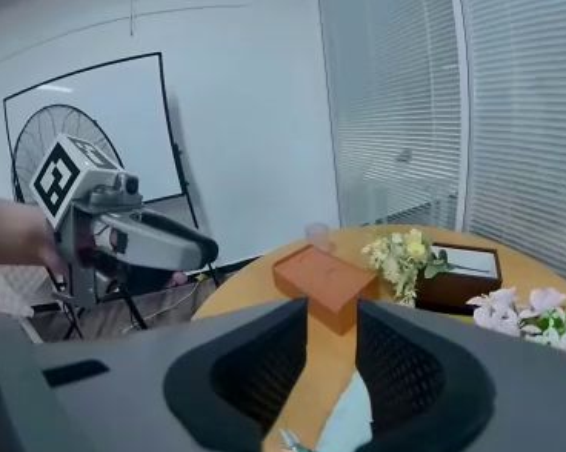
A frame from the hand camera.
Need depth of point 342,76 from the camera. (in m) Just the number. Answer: 1.30
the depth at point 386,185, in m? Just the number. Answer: 1.21
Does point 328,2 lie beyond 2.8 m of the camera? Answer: No
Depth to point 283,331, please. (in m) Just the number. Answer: 0.09
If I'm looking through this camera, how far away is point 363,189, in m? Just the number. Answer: 1.47
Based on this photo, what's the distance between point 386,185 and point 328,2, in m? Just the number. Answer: 1.35
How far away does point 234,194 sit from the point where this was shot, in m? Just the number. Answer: 1.89
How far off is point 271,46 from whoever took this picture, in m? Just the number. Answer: 1.52
